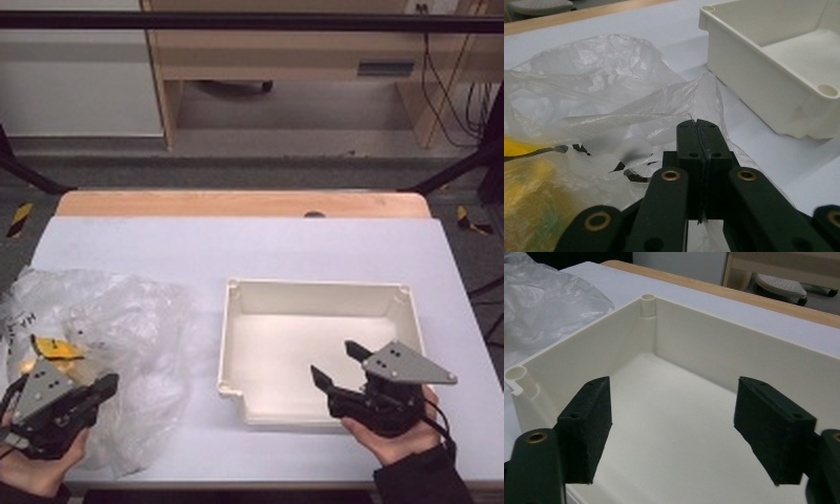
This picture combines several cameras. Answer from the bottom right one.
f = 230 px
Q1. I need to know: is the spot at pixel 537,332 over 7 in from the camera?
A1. yes

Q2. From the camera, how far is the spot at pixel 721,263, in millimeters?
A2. about 1387 mm

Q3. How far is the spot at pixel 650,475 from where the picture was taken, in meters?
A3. about 0.20 m

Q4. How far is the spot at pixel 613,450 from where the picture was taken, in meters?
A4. about 0.21 m

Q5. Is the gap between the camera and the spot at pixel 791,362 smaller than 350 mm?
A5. yes

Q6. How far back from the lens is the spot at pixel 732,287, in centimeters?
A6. about 159 cm

